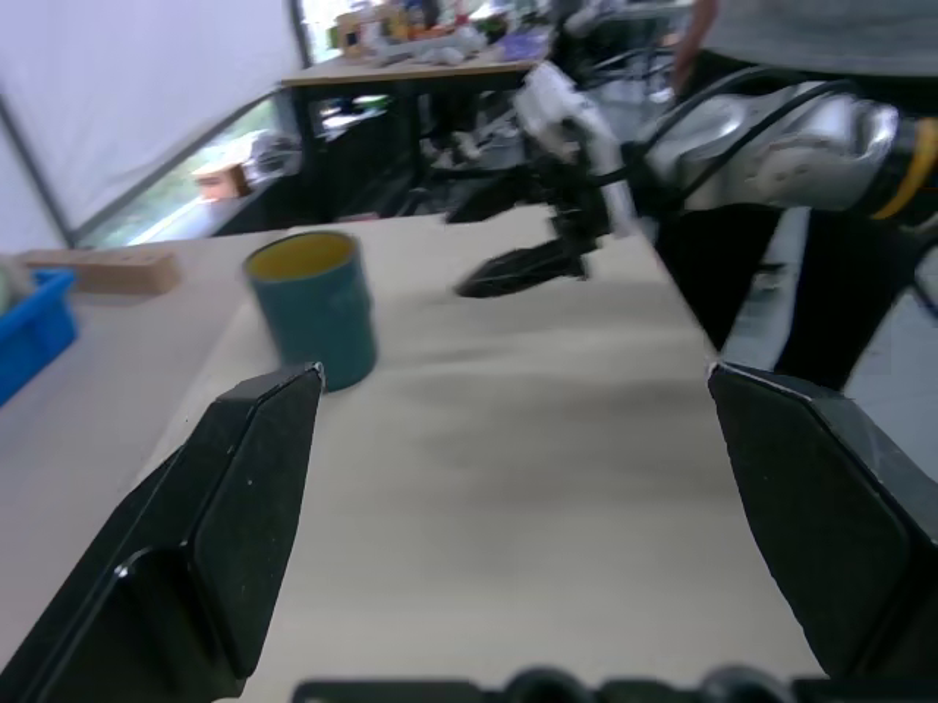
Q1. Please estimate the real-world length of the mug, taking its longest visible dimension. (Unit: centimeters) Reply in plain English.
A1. Roughly 11.3 centimeters at its longest.

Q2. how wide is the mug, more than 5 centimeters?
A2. yep

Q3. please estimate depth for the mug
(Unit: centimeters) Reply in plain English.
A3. 37.3 centimeters, roughly.

